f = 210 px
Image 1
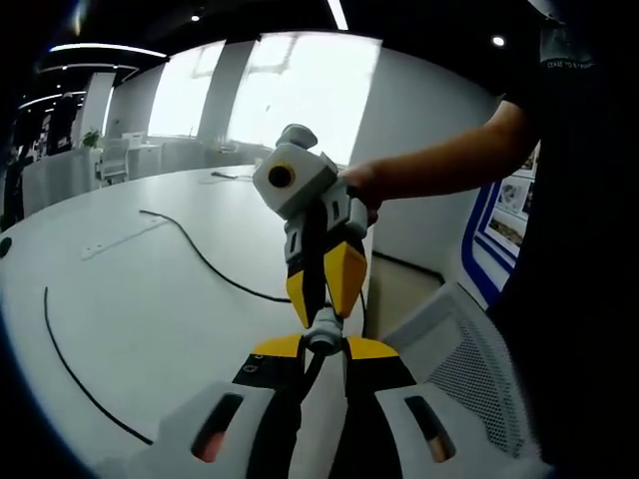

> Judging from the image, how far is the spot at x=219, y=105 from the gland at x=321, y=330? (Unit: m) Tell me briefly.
About 3.59 meters, straight-line.
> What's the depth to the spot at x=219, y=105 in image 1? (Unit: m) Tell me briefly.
2.47 meters, roughly.
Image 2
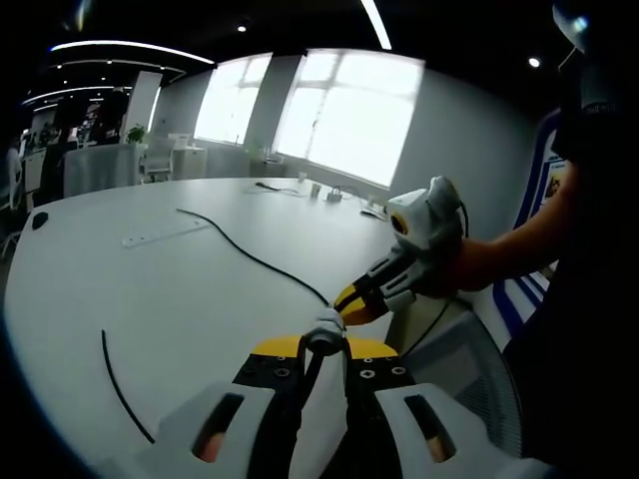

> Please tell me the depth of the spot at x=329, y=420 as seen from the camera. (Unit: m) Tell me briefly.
Roughly 0.20 meters from the viewpoint.
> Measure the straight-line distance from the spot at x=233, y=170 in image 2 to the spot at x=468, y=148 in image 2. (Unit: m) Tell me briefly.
Roughly 2.63 meters.
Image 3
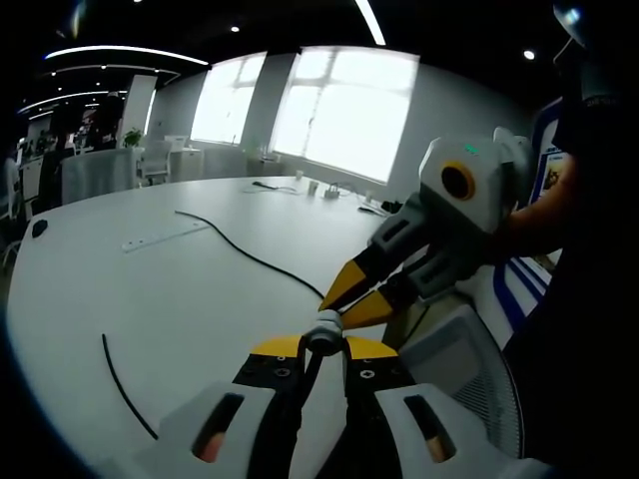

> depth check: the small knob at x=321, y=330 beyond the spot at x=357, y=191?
no
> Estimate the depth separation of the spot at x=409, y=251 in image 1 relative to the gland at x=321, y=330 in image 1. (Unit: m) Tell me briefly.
Roughly 2.40 meters.
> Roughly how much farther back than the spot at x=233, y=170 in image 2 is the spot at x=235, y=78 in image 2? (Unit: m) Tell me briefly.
My estimate is 1.06 meters.
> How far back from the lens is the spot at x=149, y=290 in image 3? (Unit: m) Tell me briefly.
I'd estimate 0.29 meters.
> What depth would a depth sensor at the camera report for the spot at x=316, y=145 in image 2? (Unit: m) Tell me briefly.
Somewhere near 2.70 meters.
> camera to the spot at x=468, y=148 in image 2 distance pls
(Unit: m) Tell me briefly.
Close to 1.81 meters.
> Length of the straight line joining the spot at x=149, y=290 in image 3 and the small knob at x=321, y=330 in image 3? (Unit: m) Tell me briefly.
0.38 meters or so.
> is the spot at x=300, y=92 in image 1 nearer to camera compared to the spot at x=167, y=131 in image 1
yes
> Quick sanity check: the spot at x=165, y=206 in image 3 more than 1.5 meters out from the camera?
no
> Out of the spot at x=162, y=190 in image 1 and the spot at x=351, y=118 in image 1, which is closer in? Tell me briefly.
The spot at x=162, y=190 in image 1, by the look of it.
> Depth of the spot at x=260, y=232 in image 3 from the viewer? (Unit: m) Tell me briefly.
0.67 meters from the camera.
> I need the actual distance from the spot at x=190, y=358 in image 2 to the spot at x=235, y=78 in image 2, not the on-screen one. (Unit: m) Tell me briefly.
Roughly 4.78 meters in a straight line.
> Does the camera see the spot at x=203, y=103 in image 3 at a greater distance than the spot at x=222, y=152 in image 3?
yes
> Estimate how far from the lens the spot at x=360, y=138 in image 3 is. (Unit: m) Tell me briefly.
Roughly 2.39 meters from the viewpoint.
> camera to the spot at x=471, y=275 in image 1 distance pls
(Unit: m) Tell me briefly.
Estimated at 1.64 meters.
